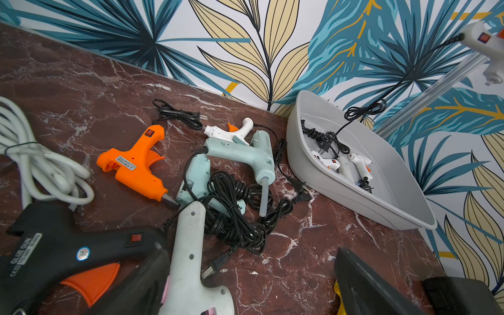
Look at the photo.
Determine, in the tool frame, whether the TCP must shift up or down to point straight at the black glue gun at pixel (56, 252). Down.
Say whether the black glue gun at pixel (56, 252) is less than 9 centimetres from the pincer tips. No.
